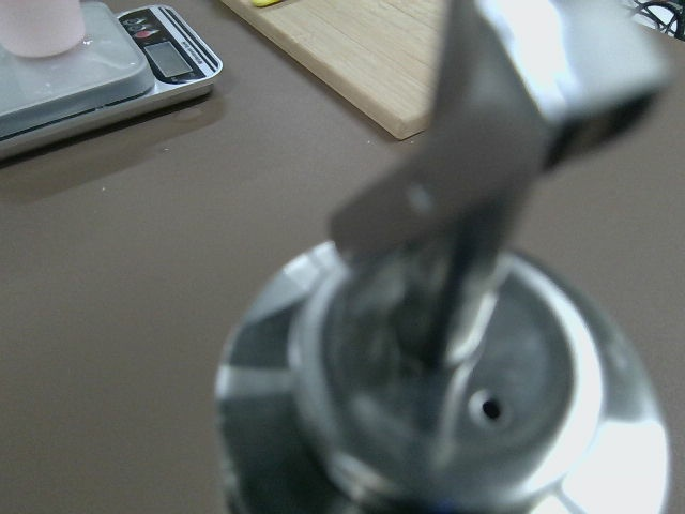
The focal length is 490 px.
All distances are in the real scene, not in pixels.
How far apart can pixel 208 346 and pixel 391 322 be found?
0.530ft

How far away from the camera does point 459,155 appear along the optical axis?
74 mm

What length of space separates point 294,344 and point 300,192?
8.46 inches

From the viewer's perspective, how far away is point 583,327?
0.111m

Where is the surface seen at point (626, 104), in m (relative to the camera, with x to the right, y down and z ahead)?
(0.037, -0.020, 0.065)

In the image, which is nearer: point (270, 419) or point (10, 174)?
point (270, 419)

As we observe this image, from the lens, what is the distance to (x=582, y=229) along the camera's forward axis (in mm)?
294

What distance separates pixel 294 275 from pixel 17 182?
0.289 meters

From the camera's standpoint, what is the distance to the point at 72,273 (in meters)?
0.278

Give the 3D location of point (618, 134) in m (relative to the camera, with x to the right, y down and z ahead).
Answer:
(0.039, -0.017, 0.070)

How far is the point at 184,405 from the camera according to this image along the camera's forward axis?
0.746ft

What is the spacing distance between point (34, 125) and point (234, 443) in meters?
0.315

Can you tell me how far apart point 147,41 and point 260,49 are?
9.4cm

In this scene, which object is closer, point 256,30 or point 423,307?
point 423,307

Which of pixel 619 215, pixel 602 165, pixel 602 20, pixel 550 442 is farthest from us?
pixel 602 165

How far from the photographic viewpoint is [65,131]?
0.340 metres

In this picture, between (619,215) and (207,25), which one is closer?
(619,215)

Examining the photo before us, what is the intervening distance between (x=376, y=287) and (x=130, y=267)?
211mm

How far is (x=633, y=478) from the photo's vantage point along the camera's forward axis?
0.096m

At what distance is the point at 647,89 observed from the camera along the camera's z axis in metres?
0.065

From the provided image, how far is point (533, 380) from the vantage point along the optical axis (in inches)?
4.06

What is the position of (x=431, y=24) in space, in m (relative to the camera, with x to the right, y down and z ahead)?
(0.077, -0.201, 0.430)

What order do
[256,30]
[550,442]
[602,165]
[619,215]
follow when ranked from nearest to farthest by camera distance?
[550,442] → [619,215] → [602,165] → [256,30]
